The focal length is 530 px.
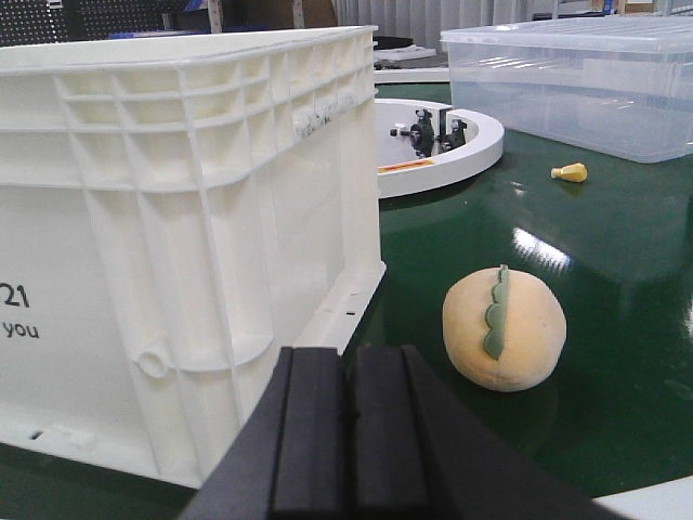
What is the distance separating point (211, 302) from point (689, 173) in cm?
72.4

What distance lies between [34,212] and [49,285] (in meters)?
0.040

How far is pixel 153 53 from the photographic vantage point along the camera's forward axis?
1.628 feet

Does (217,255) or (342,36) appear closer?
(217,255)

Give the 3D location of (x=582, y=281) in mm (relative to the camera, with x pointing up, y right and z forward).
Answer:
(-34, 213, 486)

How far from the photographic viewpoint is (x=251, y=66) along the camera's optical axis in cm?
23.8

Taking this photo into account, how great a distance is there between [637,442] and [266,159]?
263 mm

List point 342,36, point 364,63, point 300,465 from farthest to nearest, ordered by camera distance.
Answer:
1. point 364,63
2. point 342,36
3. point 300,465

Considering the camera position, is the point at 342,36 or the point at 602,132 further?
the point at 602,132

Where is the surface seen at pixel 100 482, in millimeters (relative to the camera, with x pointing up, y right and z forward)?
(-135, -139, 306)

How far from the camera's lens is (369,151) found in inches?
17.49

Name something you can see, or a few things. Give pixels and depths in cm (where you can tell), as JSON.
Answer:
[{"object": "clear plastic bin", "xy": [574, 81]}, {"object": "green ridge", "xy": [496, 315], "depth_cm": 33.3}, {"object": "white round hub", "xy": [437, 140], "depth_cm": 111.0}]

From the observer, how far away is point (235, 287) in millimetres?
255

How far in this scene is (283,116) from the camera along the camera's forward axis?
0.276m

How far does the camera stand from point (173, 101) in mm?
209

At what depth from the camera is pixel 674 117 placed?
75.6 cm

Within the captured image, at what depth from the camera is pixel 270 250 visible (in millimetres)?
298

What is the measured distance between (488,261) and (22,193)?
0.411 metres
